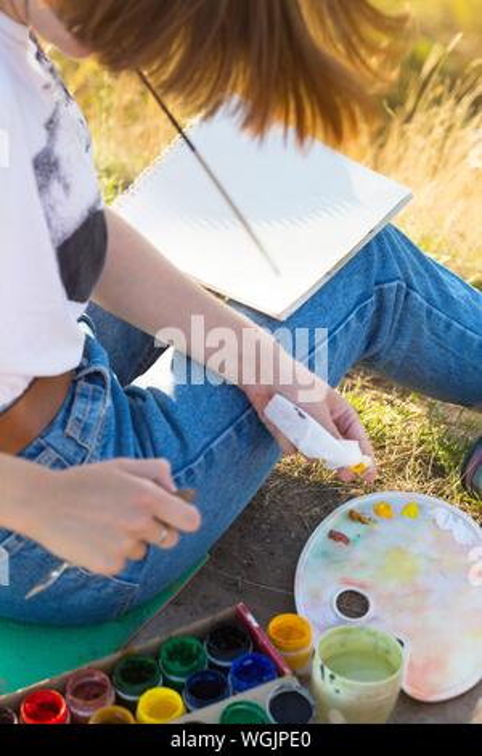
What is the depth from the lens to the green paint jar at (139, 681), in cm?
125.1
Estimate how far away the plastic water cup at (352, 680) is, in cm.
125.2
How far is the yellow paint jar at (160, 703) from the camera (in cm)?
120.6
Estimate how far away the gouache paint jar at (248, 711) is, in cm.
118.1
